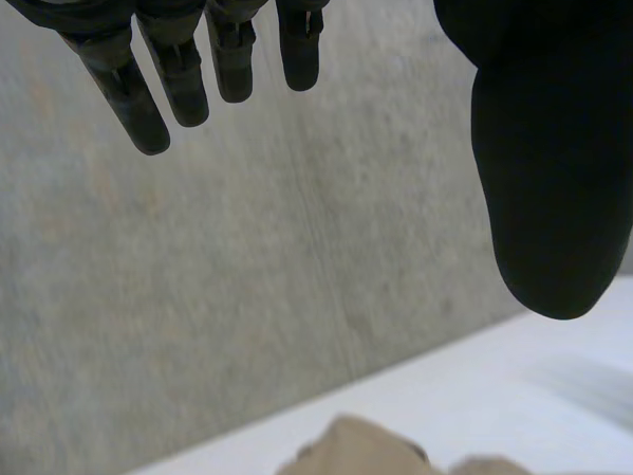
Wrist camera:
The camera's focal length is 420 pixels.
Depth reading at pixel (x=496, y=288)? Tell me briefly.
82.7 centimeters, roughly.
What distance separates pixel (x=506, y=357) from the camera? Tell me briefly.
Around 69.1 centimeters.
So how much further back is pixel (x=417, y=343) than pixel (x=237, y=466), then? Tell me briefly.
Pixel (x=417, y=343) is 19.0 centimeters farther back.
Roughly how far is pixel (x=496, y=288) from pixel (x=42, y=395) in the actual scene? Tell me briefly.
Close to 80.8 centimeters.
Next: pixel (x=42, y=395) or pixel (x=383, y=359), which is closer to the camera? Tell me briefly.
Pretty sure it's pixel (x=42, y=395).
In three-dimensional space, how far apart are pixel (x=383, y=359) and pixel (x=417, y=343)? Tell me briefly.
roughly 7.6 centimeters
